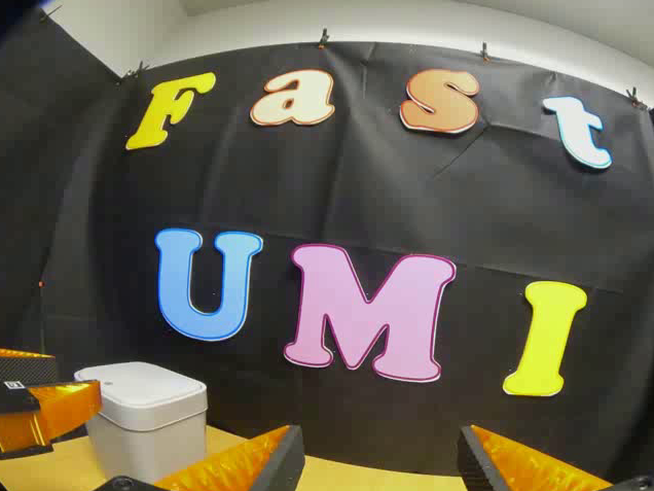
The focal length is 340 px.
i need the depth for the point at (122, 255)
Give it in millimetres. 885
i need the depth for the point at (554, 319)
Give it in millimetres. 568
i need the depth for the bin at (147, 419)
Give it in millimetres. 369
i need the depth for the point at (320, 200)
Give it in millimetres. 767
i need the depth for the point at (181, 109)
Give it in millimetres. 929
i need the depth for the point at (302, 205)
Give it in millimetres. 775
